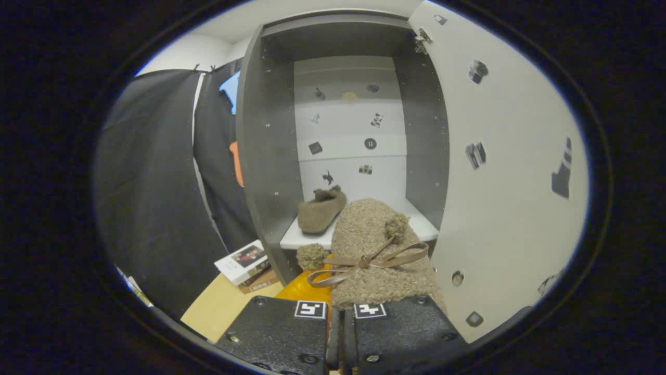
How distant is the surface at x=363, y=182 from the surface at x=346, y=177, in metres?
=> 0.060 m
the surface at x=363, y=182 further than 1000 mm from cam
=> No
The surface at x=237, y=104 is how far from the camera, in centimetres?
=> 22.3 cm
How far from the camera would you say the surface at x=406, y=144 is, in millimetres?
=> 508 mm
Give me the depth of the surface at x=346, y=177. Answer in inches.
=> 21.9 in
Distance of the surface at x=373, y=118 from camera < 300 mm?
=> No
